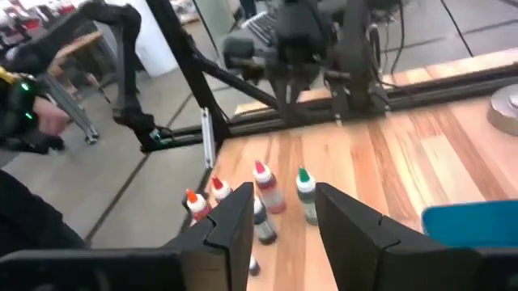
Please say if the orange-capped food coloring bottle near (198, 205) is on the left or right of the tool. left
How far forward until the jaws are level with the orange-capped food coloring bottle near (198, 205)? 268 mm
